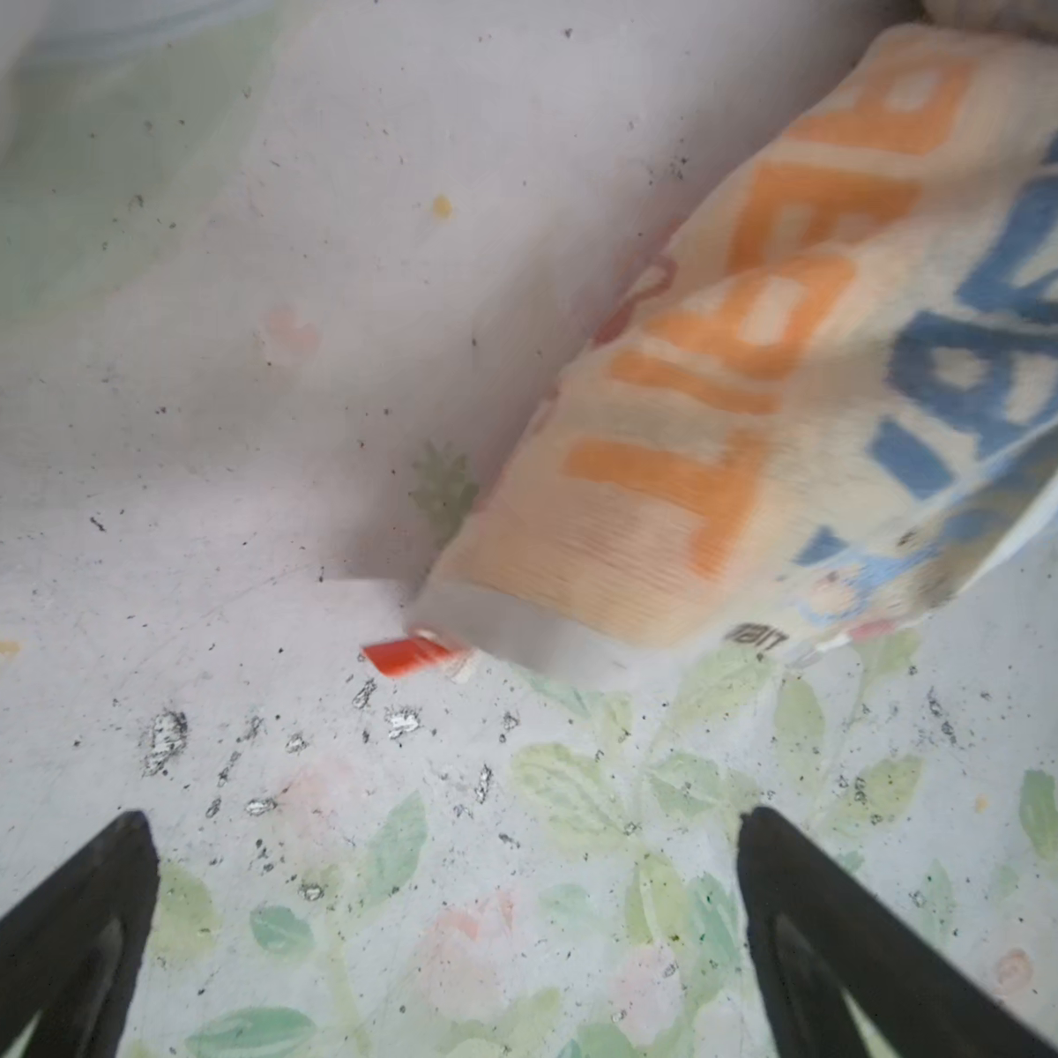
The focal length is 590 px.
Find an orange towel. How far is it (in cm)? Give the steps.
Position in the image: (680, 413)
Endpoints: (743, 163), (1003, 561)
Apparent span = √((1003 - 743)² + (561 - 163)²) = 475 px
Real span ≈ 11.9 cm
Distance = focal length · real span / apparent span = 590 · 11.9 / 475 = 14.8 cm
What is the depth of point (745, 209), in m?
0.17
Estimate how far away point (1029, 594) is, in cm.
27.8
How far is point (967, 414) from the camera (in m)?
0.13
